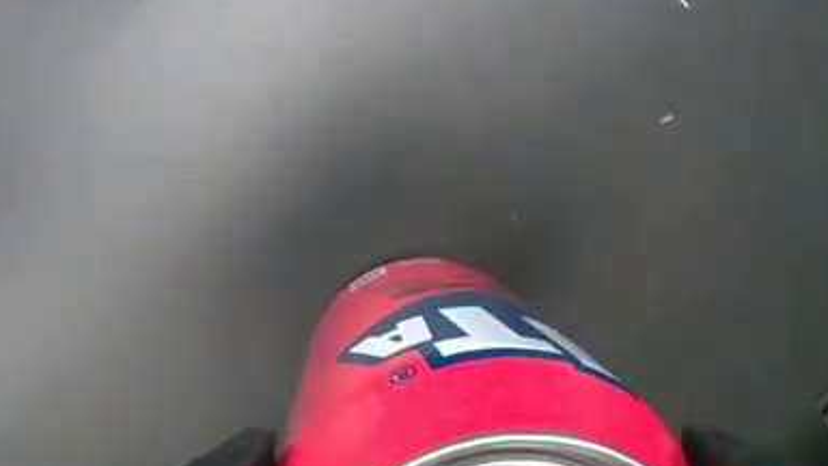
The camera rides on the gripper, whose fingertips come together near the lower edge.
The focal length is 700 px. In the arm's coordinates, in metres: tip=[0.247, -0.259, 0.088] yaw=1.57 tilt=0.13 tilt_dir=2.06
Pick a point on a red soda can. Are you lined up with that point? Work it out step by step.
Red soda can: at (471, 395)
Spot straight below the gripper: (475, 461)
Gap right in the image ≈ -0.005 m
Gap up in the image ≈ 0.019 m
Image right, in the arm's axes = (cos(yaw), sin(yaw)) = (cos(1.57), sin(1.57)) = (0.001, 1.000)
Image up, in the arm's axes = (-sin(yaw), cos(yaw)) = (-1.000, 0.001)
Move = gap right * image right + gap up * image up = -0.005 * (0.001, 1.000) + 0.019 * (-1.000, 0.001) = (-0.019, -0.005) m
New position = tip + move = (0.247, -0.259) + (-0.019, -0.005) = (0.228, -0.264) m
Length of the move = sqrt((-0.019)^2 + (-0.005)^2) = 0.01965 m
Lined up (within 0.02 m)? 0.01965 < 0.02, so yes
